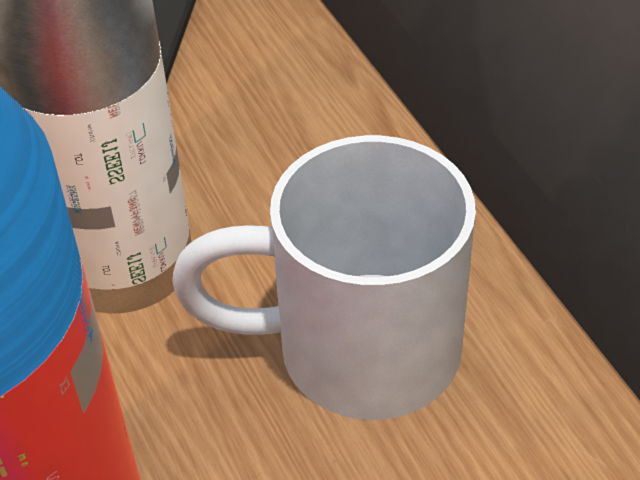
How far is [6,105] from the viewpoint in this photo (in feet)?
0.85

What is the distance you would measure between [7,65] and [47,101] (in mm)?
17

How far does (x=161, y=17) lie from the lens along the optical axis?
0.59 metres

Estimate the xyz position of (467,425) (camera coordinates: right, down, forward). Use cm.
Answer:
(5.3, 6.7, 44.0)

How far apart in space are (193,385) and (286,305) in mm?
58

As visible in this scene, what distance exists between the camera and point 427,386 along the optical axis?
17.21 inches

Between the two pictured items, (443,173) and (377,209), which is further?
(377,209)

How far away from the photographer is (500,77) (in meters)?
0.59

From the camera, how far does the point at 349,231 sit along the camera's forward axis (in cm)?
46.3

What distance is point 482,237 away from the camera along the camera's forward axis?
0.50m

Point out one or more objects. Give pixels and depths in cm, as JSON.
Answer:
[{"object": "mug", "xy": [359, 233], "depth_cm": 46.5}]

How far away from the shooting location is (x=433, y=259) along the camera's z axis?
1.508 feet

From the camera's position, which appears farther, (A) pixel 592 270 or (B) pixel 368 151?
(A) pixel 592 270

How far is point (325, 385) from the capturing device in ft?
1.43

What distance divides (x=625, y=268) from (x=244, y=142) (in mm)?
180

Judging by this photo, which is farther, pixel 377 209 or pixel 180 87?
pixel 180 87

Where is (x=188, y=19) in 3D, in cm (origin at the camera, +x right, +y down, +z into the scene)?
(-6.5, -10.9, 59.8)

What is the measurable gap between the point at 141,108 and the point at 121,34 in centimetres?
3.1
